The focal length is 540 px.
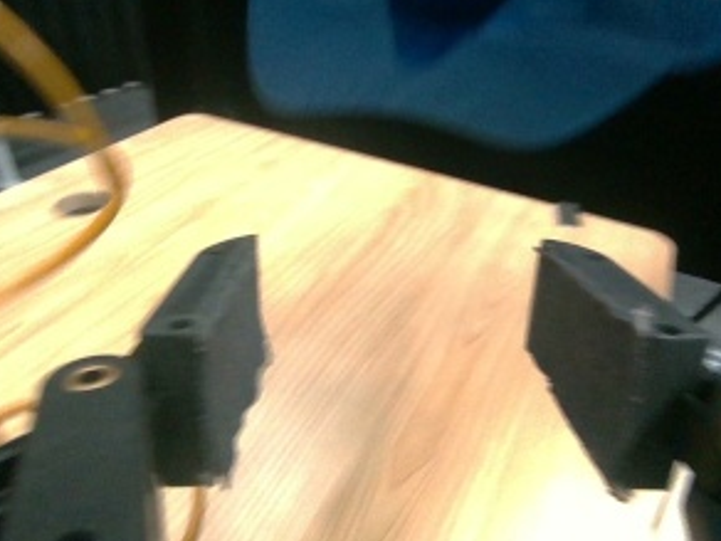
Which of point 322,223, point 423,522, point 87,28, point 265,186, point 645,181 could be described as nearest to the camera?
point 423,522

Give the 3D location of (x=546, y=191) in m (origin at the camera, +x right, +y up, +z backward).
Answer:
(0.492, 0.209, -1.423)

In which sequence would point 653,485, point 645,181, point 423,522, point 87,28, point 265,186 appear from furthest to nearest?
point 87,28
point 645,181
point 265,186
point 423,522
point 653,485

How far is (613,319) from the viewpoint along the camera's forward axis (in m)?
0.077

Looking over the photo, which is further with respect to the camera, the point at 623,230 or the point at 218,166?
the point at 218,166

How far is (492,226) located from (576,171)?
3.154ft

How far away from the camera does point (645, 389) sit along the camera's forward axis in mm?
73

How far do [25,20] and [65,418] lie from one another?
255.2 centimetres

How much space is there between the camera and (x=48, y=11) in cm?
209.4

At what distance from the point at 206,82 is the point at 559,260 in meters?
1.652

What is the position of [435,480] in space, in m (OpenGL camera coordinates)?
(0.041, -0.115, -0.295)

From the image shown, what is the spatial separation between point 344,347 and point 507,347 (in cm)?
11.6

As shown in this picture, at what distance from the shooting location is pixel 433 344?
383 mm

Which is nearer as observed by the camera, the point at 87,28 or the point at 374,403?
the point at 374,403

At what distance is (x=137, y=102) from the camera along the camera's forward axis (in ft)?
8.146

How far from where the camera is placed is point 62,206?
20.14 inches

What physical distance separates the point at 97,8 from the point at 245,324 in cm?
270.0

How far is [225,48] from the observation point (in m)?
1.520

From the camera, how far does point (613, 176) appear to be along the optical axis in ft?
4.352

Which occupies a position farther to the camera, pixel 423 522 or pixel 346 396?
pixel 346 396

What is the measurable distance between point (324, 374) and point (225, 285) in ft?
0.916

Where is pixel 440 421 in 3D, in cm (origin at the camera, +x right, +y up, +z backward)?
(4.8, -9.1, -32.8)

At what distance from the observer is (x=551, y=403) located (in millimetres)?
343
